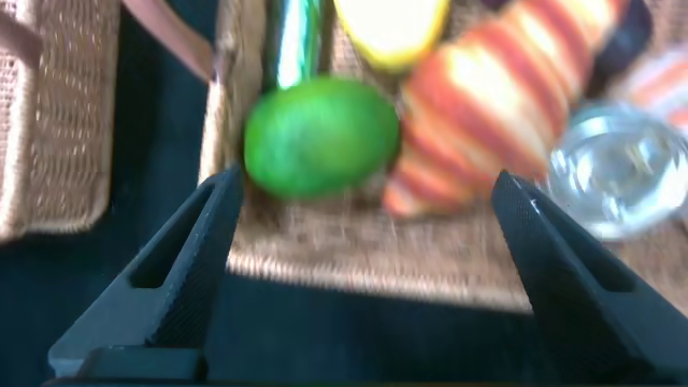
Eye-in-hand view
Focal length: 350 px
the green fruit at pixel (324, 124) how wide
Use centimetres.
around 5.3 centimetres
